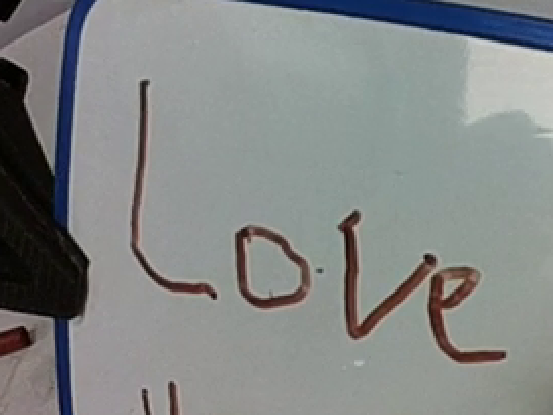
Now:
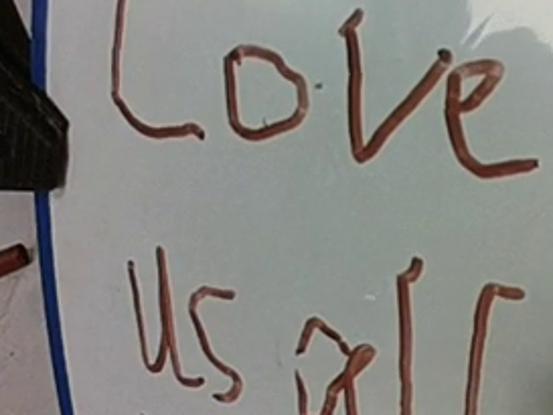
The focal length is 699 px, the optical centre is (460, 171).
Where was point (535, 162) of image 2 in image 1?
[504, 354]
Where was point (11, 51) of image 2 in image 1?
[33, 182]
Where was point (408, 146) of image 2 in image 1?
[396, 330]
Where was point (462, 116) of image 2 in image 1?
[443, 311]
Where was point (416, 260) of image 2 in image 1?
out of view
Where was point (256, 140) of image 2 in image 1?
[263, 307]
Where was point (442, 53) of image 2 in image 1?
[428, 257]
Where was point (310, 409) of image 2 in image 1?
out of view
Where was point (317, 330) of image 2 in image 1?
out of view
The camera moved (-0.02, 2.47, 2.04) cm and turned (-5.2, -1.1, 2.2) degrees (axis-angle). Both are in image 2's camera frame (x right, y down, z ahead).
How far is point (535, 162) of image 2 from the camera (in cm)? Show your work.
Same point in image 1: (504, 354)
Lens distortion: small
With the camera's turn undone = (504, 354) rotated by (5.2, 1.1, -2.2) degrees = (522, 286)
Parallax in y = 286 - 162 = 124 px
Pixels from centre = 286 - 171 = 115 px
Depth = (focal length * move down - pixels from centre * move ahead) / parallax = (699 * 2.47 - 115 * 2.04) / 124 = (1726.53 - 234.6) / 124 = 1491.93 / 124 = 12.0 cm
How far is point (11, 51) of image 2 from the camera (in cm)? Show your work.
Same point in image 1: (33, 182)
Lens distortion: too large to triangulate
Depth: about 15.9 cm
